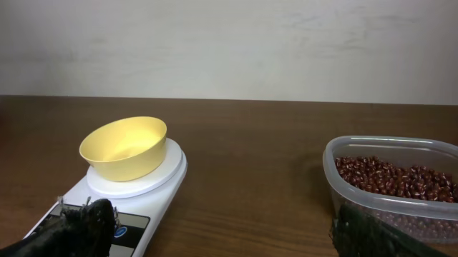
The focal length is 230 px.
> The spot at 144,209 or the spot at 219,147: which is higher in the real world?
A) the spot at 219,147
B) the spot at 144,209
B) the spot at 144,209
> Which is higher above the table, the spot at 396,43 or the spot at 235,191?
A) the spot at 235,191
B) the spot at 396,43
B) the spot at 396,43
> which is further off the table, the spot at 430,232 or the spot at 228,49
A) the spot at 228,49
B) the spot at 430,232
A) the spot at 228,49
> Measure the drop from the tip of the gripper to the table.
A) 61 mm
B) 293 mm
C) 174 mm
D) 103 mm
C) 174 mm
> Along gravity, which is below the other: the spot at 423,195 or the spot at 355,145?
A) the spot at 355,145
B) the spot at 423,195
B) the spot at 423,195
